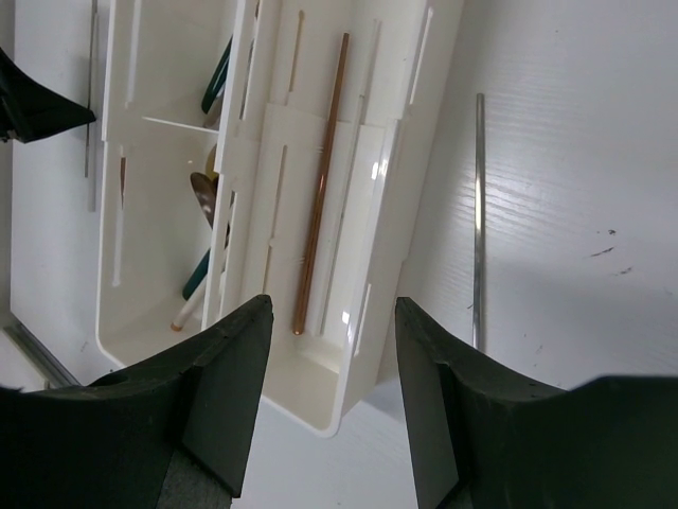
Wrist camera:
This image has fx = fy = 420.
Input: For someone facing the camera, would it be right to tell them the brown chopstick near (320, 189) is on their left compared to the silvery chopstick near (480, 211)? Format: JSON
Output: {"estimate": "no"}
Input: Imagine a barrier running down the left edge of the frame. Which would be nearer to it sideways, the silvery chopstick near (480, 211) or the brown chopstick near (320, 189)? Format: JSON
Output: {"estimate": "the brown chopstick"}
